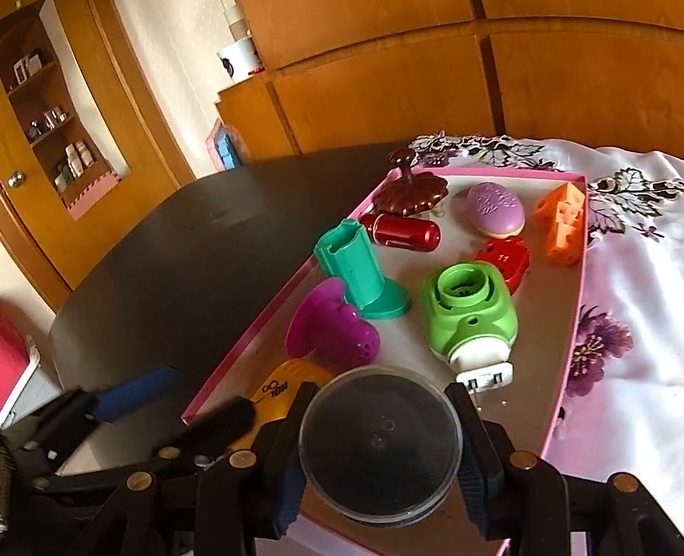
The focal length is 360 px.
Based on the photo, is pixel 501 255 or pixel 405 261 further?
pixel 405 261

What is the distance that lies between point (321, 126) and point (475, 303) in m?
0.52

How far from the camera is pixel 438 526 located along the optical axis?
12.8 centimetres

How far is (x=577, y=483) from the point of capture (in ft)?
0.19

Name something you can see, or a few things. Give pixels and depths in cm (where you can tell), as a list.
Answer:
- red cylinder (401, 234): 27.5 cm
- pink-rimmed tray (567, 356): 14.8 cm
- orange block (564, 225): 20.4 cm
- clear lid (381, 443)
- teal stand (358, 268): 22.8 cm

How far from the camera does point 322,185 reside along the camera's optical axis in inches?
18.56

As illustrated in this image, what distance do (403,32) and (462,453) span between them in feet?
1.70

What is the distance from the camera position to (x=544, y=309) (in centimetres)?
19.4

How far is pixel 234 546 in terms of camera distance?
0.162 feet

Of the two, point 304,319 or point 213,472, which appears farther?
point 304,319

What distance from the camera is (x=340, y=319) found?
204mm

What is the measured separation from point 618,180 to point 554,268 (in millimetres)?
160

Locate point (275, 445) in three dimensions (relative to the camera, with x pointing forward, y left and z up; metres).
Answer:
(0.083, 0.018, -0.042)

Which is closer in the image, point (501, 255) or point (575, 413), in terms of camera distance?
point (575, 413)

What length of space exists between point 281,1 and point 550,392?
0.62m

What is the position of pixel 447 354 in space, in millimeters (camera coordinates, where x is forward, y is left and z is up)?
(171, -53, -38)

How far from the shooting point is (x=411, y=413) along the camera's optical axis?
8.3cm

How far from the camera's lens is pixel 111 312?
1.478 ft
